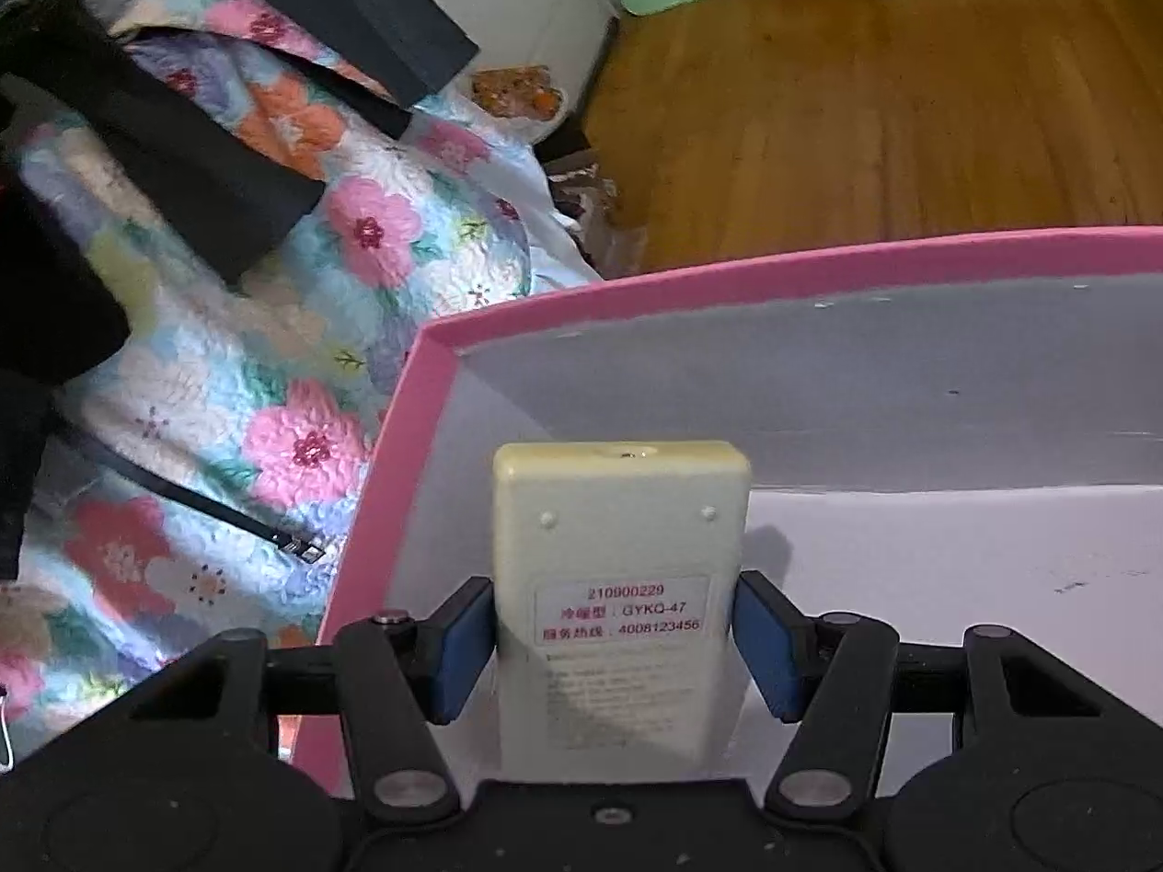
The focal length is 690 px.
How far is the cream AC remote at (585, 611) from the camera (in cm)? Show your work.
Real size ≈ 4.3 cm
Edges: (497, 611), (730, 611)
Size in the image = 730 - 497 = 233 px
Depth = focal length × real size / size in the image = 690 × 4.3 / 233 = 12.7 cm
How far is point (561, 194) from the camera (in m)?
1.336
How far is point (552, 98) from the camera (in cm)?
144.5
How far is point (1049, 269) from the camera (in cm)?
9.4
